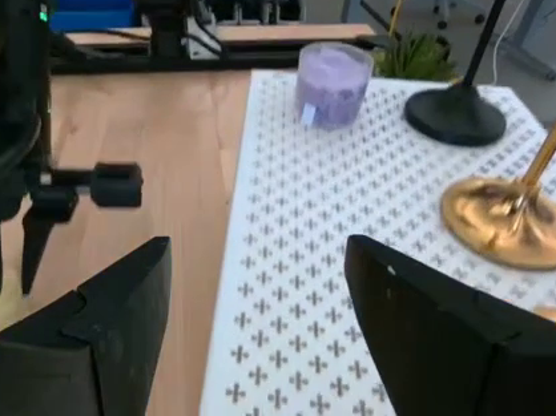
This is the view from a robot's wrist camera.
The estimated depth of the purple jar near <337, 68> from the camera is 29.6 cm.
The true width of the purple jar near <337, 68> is 4.6 cm.
